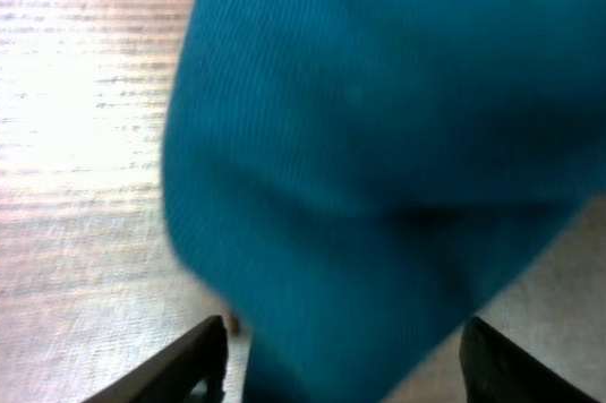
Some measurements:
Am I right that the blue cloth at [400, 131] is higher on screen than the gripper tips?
yes
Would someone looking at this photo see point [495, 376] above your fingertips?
no
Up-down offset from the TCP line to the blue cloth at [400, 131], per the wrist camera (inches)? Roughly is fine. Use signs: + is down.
-2
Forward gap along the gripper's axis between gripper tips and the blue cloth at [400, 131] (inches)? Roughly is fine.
1
